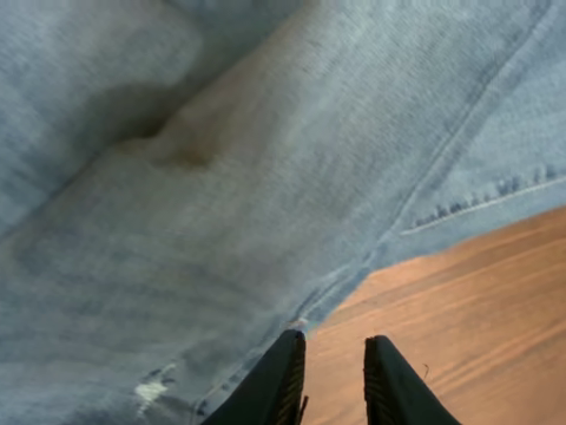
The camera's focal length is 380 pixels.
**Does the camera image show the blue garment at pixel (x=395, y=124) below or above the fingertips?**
above

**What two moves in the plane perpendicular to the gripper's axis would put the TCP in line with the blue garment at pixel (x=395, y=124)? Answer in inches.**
right by 1.3, up by 0.9

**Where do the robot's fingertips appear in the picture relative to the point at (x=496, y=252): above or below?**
below

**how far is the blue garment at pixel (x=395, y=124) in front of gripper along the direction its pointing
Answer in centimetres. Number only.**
14.2

